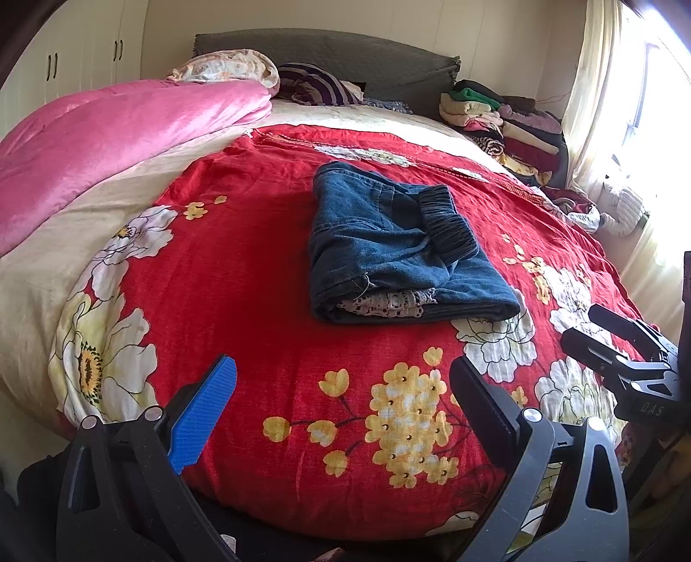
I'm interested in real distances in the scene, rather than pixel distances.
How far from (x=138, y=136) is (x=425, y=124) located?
1.39 metres

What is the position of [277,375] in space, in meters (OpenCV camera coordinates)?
(-0.041, 0.057, 0.158)

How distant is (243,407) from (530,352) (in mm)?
241

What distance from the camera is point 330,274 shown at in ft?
0.54

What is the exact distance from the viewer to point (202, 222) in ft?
0.80

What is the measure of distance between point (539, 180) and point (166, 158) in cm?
211.1

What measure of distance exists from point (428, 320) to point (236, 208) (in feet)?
0.76

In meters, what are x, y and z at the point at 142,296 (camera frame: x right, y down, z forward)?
(-0.159, 0.009, 0.166)

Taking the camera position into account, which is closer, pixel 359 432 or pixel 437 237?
pixel 359 432

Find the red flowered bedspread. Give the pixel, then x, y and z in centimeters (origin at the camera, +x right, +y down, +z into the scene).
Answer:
(242, 260), at (-8.7, -2.1, 21.7)

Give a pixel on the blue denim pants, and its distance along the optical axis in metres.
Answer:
(388, 250), 0.177 metres

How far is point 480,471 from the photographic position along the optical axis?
13.2cm

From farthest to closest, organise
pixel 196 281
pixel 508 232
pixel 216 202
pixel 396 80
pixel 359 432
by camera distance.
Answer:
pixel 396 80
pixel 508 232
pixel 216 202
pixel 196 281
pixel 359 432

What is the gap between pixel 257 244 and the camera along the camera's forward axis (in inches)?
9.20

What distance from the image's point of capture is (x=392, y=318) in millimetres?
190

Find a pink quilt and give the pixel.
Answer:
(108, 134)

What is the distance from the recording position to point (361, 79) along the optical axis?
5.117 ft

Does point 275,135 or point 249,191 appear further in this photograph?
point 275,135

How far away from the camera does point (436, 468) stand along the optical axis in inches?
5.33

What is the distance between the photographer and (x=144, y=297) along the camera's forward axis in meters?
0.17
